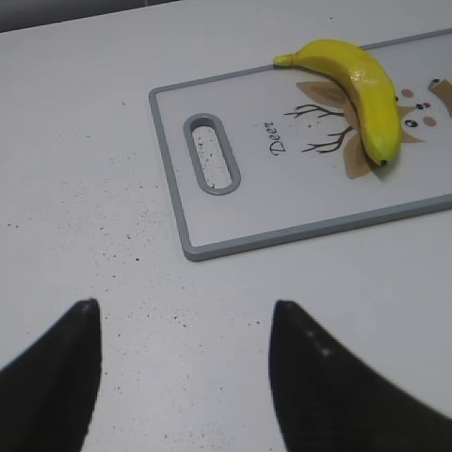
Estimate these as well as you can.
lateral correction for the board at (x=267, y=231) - Right
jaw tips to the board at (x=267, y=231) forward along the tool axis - 0.26 metres
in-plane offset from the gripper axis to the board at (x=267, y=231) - Right 0.07 metres; down 0.08 metres
